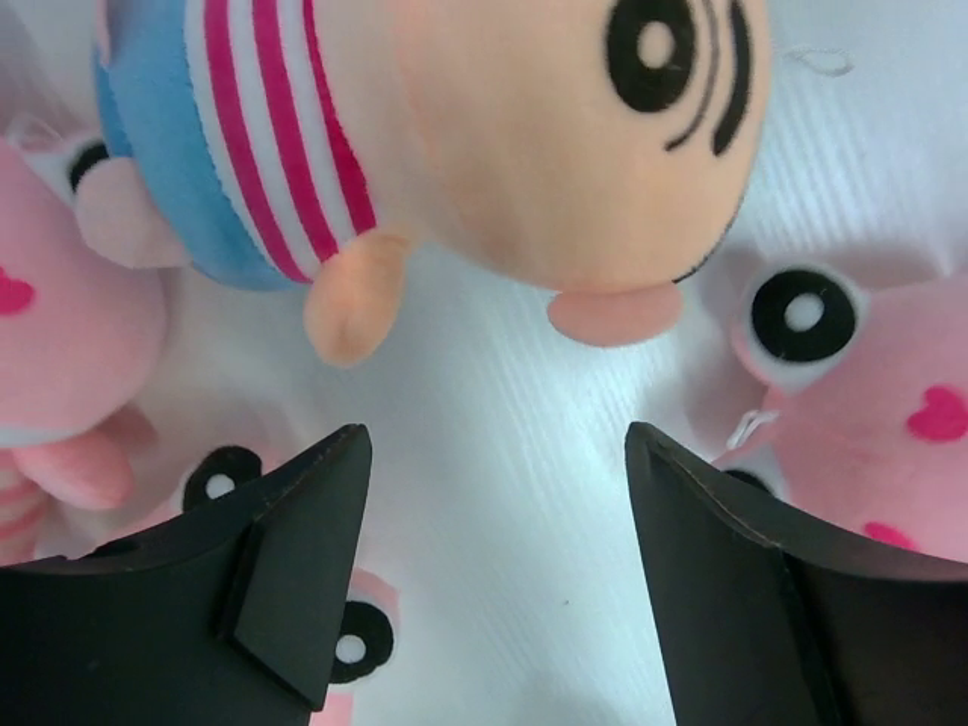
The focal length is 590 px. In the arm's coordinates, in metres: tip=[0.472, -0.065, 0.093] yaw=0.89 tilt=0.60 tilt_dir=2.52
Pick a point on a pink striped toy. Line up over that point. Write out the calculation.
Pink striped toy: pixel (616, 99)
Spot straight below the gripper: (506, 363)
Error right in the image: about 0.024 m
Error up in the image: about 0.076 m
Image right, in the arm's axes = (cos(yaw), sin(yaw)) = (cos(0.89), sin(0.89)) = (0.629, 0.777)
Image up, in the arm's axes = (-sin(yaw), cos(yaw)) = (-0.777, 0.629)
Move = error right * image right + error up * image up = 0.024 * (0.629, 0.777) + 0.076 * (-0.777, 0.629) = (-0.044, 0.066) m
Goal = tip + move = (0.472, -0.065) + (-0.044, 0.066) = (0.428, 0.001) m
Length of the move = sqrt((-0.044)^2 + 0.066^2) = 0.079 m
Already lined up (within 0.02 m)? 0.079 >= 0.02, so no
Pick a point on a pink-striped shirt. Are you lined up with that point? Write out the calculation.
Pink-striped shirt: pixel (288, 167)
Spot straight below the gripper: (506, 363)
Error right in the image: about -0.041 m
Error up in the image: about 0.065 m
Image right, in the arm's axes = (cos(yaw), sin(yaw)) = (cos(0.89), sin(0.89)) = (0.629, 0.777)
Image up, in the arm's axes = (-sin(yaw), cos(yaw)) = (-0.777, 0.629)
Move = error right * image right + error up * image up = -0.041 * (0.629, 0.777) + 0.065 * (-0.777, 0.629) = (-0.076, 0.009) m
Goal = tip + move = (0.472, -0.065) + (-0.076, 0.009) = (0.396, -0.056) m
Length of the move = sqrt((-0.076)^2 + 0.009^2) = 0.077 m
Lined up (within 0.02 m)? 0.077 >= 0.02, so no
